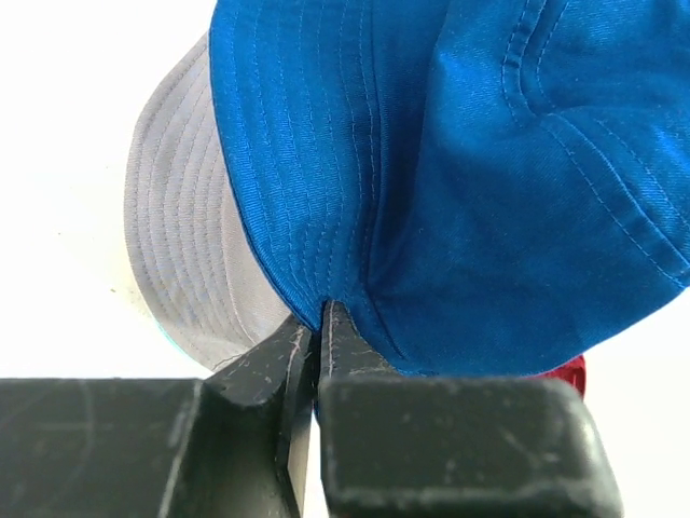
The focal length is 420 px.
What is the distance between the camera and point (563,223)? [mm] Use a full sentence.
The distance between the lens and point (563,223) is 145 mm.

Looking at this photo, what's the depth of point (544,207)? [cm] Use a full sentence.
From the lens, point (544,207) is about 14.6 cm away.

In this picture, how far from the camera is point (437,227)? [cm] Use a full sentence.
The z-distance from the camera to point (437,227) is 15.8 cm.

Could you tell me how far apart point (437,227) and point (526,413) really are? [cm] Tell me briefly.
Straight-line distance, point (437,227) to point (526,413): 13.0 cm.

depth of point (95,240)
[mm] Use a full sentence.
Looking through the camera, point (95,240) is about 272 mm away.

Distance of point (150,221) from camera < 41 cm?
yes

